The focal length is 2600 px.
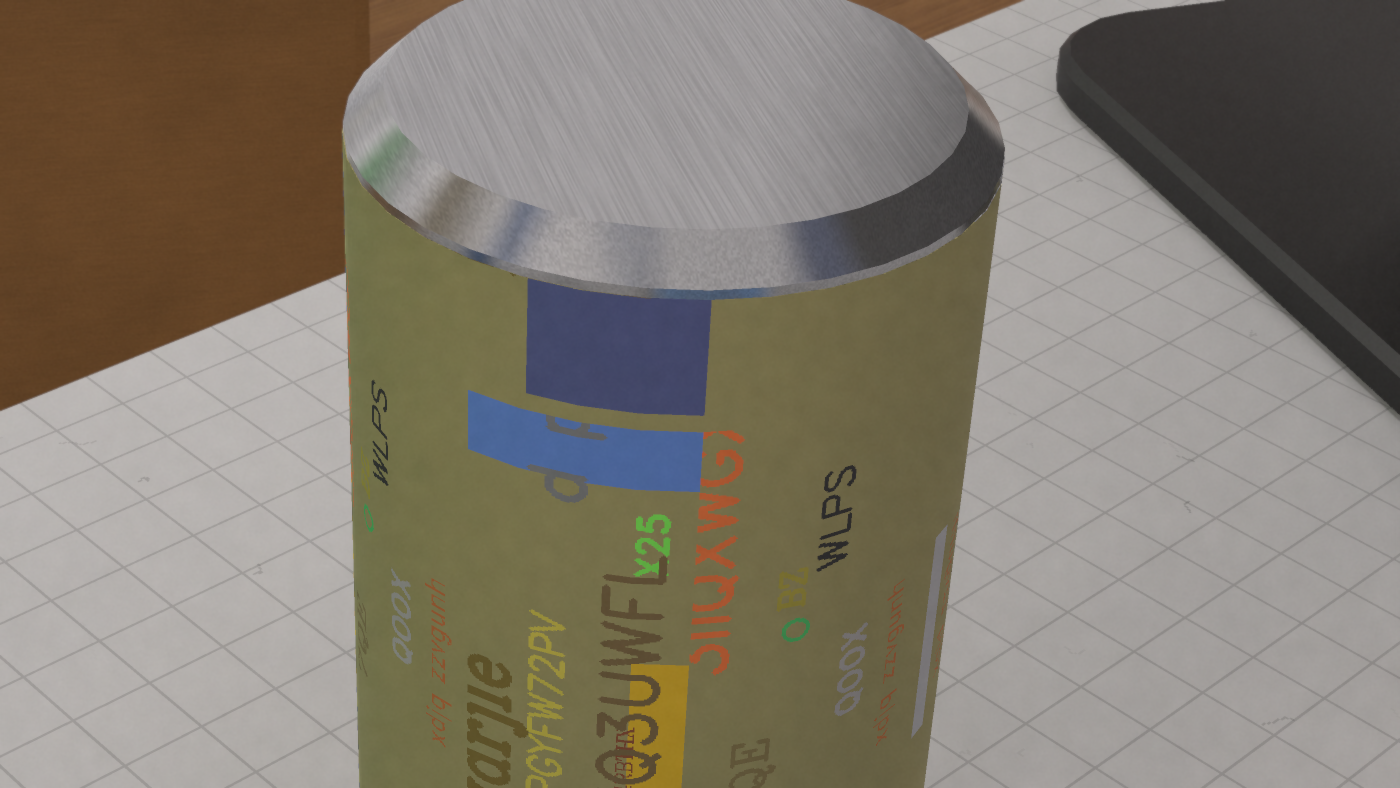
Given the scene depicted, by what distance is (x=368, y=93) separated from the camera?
257mm

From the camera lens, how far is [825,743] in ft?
0.881

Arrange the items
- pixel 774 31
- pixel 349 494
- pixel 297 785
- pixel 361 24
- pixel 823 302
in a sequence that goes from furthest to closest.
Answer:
pixel 361 24 → pixel 349 494 → pixel 297 785 → pixel 774 31 → pixel 823 302

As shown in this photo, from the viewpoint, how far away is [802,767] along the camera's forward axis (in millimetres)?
269

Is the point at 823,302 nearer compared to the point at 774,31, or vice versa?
the point at 823,302

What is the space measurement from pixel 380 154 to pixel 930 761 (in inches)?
5.86

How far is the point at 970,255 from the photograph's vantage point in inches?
9.85

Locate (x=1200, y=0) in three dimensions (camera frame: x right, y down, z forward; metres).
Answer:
(0.112, -0.088, 0.585)

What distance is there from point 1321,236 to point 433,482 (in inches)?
10.32

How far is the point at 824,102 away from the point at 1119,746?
0.142m

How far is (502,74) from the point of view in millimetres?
259

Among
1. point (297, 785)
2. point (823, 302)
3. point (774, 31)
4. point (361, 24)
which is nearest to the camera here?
point (823, 302)

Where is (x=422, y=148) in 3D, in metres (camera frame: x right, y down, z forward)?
(-0.026, -0.023, 0.244)

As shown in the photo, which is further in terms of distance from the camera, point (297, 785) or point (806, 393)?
point (297, 785)

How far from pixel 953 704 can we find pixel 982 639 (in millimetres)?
16

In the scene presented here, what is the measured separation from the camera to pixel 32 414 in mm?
422

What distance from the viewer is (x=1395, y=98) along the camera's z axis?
0.524 metres

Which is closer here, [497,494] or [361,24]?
[497,494]

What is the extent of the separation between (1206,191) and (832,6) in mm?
227

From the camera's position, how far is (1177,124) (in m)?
0.509

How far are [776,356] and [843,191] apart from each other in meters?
0.017

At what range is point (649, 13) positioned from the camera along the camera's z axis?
273 millimetres

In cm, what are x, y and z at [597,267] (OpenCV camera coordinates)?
(-0.9, -1.1, 23.4)
